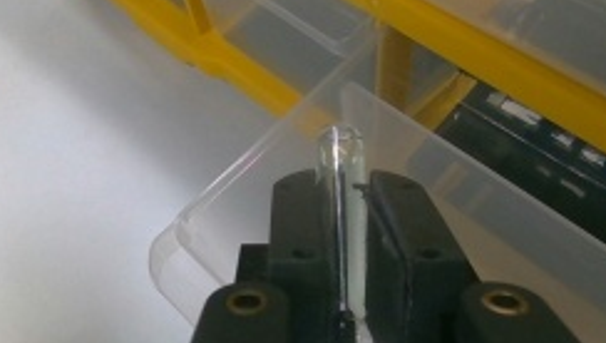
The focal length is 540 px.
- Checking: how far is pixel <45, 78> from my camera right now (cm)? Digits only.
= 31.4
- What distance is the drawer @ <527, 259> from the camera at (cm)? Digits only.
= 15.0
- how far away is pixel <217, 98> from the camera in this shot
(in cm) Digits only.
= 29.2
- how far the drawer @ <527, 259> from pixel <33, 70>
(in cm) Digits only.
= 29.1
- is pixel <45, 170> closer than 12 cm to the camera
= Nope.
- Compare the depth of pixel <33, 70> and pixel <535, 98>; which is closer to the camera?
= pixel <535, 98>
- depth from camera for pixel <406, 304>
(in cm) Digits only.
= 7.5
